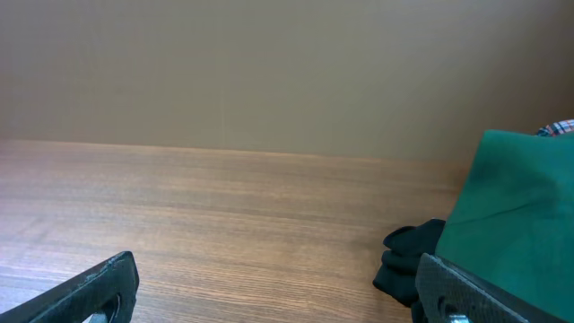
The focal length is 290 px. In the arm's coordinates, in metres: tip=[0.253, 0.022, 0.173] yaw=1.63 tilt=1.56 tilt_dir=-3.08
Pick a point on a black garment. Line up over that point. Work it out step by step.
Black garment: at (408, 260)
Spot straight below the gripper: below the picture
Gap right in the picture ~ 0.127 m
Gap up in the picture ~ 0.154 m
Picture right, in the arm's axes = (cos(yaw), sin(yaw)) = (cos(1.63), sin(1.63)) = (-0.059, 0.998)
Picture up, in the arm's axes = (-sin(yaw), cos(yaw)) = (-0.998, -0.059)
Move = gap right * picture right + gap up * picture up = 0.127 * (-0.059, 0.998) + 0.154 * (-0.998, -0.059) = (-0.161, 0.118) m
Goal = tip + move = (0.253, 0.022) + (-0.161, 0.118) = (0.092, 0.140) m
Distance to move = sqrt((-0.161)**2 + 0.118**2) = 0.200 m
Lined up already (within 0.02 m)? 0.200 >= 0.02, so no
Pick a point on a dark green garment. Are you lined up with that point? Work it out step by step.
Dark green garment: at (515, 215)
Spot straight below the gripper: below the picture
Gap right in the picture ~ 0.161 m
Gap up in the picture ~ 0.095 m
Picture right, in the arm's axes = (cos(yaw), sin(yaw)) = (cos(1.63), sin(1.63)) = (-0.059, 0.998)
Picture up, in the arm's axes = (-sin(yaw), cos(yaw)) = (-0.998, -0.059)
Move = gap right * picture right + gap up * picture up = 0.161 * (-0.059, 0.998) + 0.095 * (-0.998, -0.059) = (-0.104, 0.155) m
Goal = tip + move = (0.253, 0.022) + (-0.104, 0.155) = (0.149, 0.177) m
Distance to move = sqrt((-0.104)**2 + 0.155**2) = 0.187 m
Lined up (within 0.02 m)? 0.187 >= 0.02, so no
